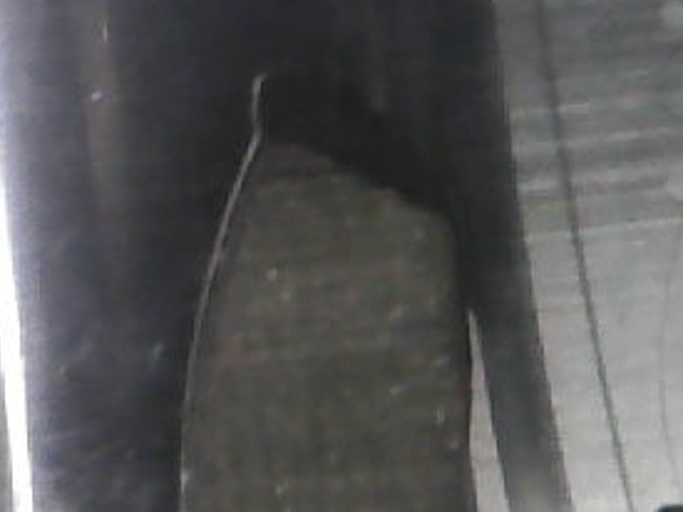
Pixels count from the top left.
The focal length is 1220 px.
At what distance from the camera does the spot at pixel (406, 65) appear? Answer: 6.1 in
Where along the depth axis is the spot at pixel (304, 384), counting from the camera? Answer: 5.8 in
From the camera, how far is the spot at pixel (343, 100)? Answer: 6.0 in
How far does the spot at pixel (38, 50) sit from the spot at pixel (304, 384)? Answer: 2.1 in
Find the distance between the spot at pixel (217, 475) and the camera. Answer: 5.8 in
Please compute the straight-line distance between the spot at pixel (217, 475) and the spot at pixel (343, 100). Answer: 1.9 in
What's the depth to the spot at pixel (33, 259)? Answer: 6.1 in
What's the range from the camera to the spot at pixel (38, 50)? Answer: 6.0 in
